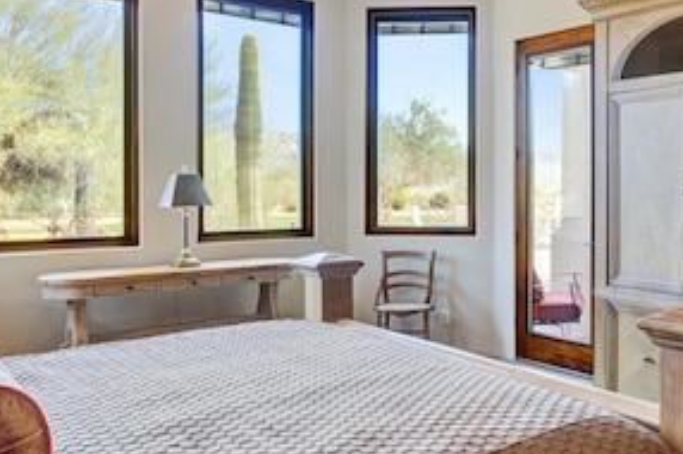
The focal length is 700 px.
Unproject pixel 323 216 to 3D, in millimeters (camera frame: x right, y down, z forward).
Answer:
(-94, -95, 5345)

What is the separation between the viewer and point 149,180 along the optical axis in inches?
186

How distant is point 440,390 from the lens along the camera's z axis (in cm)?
182

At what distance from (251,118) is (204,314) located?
1.35 metres

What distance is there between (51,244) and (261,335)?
2.39 meters

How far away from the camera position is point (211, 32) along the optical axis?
194 inches

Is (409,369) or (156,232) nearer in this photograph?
(409,369)

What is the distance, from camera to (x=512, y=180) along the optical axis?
16.1 ft

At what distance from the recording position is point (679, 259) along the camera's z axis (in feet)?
10.1

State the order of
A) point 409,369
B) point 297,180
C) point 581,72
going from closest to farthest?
point 409,369 → point 581,72 → point 297,180

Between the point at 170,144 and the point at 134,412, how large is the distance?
10.4 ft

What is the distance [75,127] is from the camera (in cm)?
458

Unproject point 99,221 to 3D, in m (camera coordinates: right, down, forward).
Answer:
(-1.39, -0.07, 4.69)

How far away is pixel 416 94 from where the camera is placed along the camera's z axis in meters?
5.29

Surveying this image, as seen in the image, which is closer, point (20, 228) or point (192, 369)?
point (192, 369)

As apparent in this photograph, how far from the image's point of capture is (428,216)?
17.5 feet

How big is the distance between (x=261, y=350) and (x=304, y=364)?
0.84 feet

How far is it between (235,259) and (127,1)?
5.78 feet

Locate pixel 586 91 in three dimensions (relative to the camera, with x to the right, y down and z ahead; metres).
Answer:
(1.63, -0.90, 4.41)

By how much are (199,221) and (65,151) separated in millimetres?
872

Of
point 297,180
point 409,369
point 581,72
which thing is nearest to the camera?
point 409,369

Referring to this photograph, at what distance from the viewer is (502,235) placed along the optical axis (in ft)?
16.5
